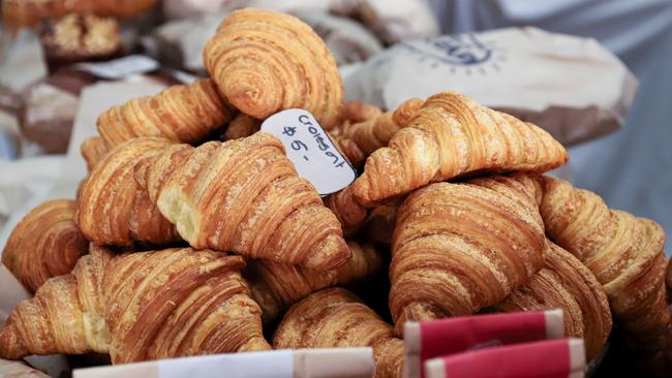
Q: How long is the price tag at x=310, y=150?
A: The overall length of the price tag at x=310, y=150 works out to 69 mm.
Q: Camera distance of the paper packaging at x=508, y=77?
A: Relative to the camera, the paper packaging at x=508, y=77 sits at a depth of 1088 mm.
Q: Pick the nearer of the croissant at x=454, y=148 and the blurred pastry in background at x=80, y=39.
A: Comparing how far the croissant at x=454, y=148 and the blurred pastry in background at x=80, y=39 are from the camera, the nearer is the croissant.
